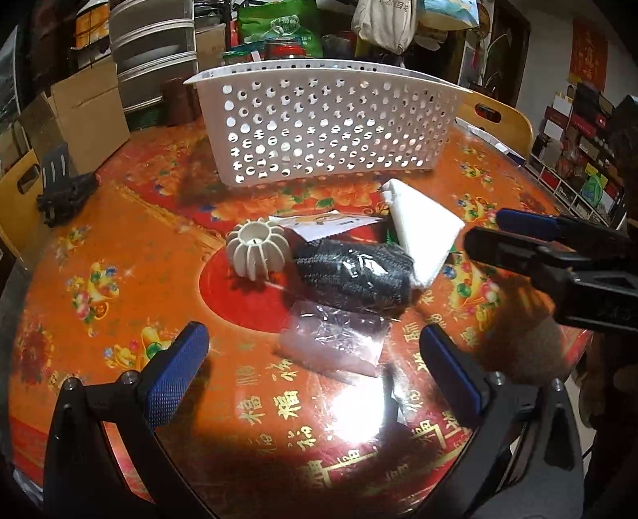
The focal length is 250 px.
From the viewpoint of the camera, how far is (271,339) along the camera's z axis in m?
0.146

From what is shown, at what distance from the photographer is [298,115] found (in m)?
0.185

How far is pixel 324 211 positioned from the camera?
0.752 ft

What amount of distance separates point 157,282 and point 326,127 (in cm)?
19.6

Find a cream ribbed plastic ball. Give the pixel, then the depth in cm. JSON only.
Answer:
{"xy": [256, 249], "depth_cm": 15.0}

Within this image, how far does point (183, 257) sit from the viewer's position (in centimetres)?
18.5

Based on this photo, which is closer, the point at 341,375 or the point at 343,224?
the point at 341,375

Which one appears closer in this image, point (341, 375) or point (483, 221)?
point (341, 375)

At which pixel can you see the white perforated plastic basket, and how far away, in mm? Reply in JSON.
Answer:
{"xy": [325, 125], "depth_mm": 199}

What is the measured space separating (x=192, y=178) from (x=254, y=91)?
0.509 feet

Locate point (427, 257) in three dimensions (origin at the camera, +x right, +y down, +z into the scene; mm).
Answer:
(74, -1, 159)

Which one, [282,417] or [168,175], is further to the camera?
[168,175]

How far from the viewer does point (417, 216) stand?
0.561ft

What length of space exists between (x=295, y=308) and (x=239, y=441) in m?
0.087

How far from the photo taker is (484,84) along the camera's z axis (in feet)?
4.611

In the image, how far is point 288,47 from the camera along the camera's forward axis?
18.77 inches

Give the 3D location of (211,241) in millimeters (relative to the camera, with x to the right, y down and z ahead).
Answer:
(-91, -15, 198)

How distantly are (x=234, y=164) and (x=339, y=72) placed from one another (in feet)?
0.411

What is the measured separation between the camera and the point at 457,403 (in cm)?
7.0
